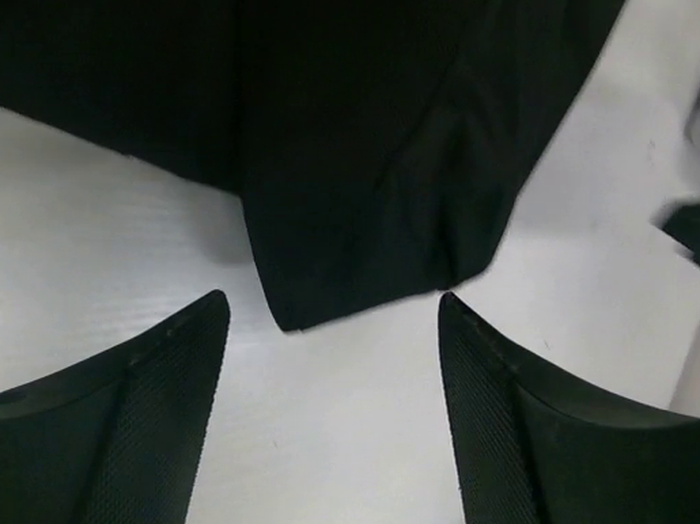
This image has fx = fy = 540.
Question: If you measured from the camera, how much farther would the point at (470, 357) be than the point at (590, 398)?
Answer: Approx. 3.0 cm

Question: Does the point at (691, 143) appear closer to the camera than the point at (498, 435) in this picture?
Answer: No

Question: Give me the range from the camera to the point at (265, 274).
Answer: Approx. 19.2 cm

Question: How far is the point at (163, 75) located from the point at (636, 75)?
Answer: Approx. 34.4 cm

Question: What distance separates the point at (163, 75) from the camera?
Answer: Approx. 16.0 cm

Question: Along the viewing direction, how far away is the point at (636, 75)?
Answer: Approx. 37.1 cm

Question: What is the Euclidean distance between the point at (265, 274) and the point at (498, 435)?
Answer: Approx. 11.9 cm

